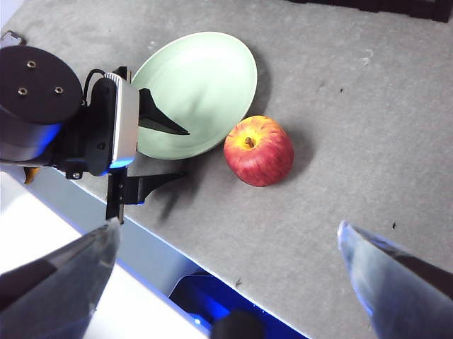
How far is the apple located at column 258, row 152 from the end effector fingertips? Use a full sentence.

The separation between the fingertips and the apple located at column 258, row 152 measures 18.3 cm.

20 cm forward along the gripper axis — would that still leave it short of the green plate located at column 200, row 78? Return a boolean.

true

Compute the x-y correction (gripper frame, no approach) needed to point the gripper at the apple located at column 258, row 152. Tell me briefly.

The gripper should go 2.6 cm right and 2.5 cm down.

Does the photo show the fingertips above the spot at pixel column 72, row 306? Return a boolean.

True.

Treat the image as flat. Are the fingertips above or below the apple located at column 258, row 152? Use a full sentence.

In the image, the fingertips are below the apple located at column 258, row 152.

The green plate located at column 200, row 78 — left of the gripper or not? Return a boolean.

true

